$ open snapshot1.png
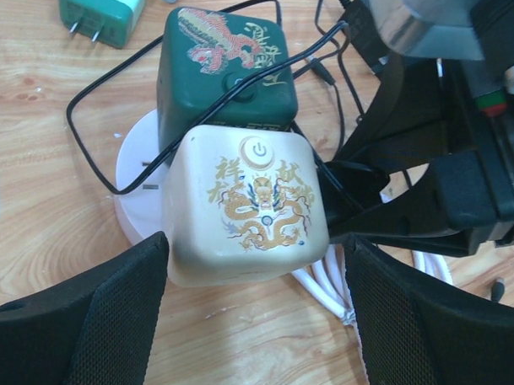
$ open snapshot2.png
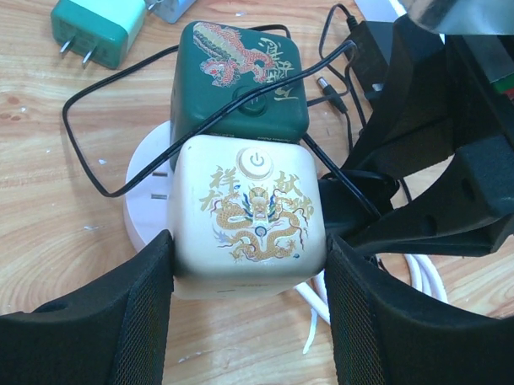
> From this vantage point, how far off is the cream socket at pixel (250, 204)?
Approximately 0.134 m
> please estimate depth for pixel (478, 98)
Approximately 0.109 m
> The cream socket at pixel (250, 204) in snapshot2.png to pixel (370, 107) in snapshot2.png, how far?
Approximately 0.222 m
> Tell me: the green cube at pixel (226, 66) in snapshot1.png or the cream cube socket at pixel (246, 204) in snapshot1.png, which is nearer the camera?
The cream cube socket
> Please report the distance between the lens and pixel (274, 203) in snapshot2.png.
Approximately 0.138 m
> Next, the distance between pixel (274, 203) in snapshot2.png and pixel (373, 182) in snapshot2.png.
Approximately 0.062 m
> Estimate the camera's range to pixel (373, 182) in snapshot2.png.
Approximately 0.175 m
